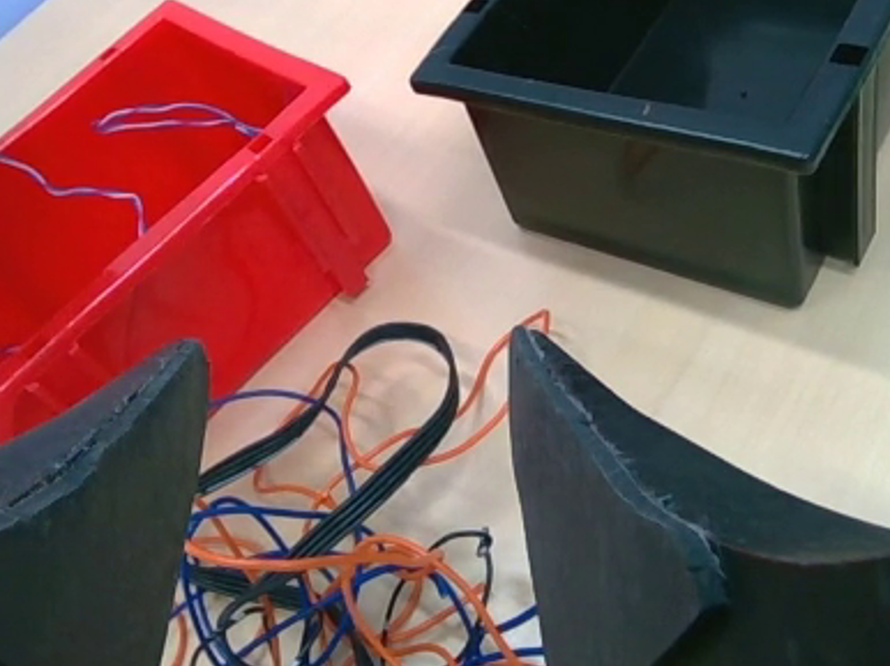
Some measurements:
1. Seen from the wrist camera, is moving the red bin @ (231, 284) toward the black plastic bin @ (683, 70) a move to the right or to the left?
right
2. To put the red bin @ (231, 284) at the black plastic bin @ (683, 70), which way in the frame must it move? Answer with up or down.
up
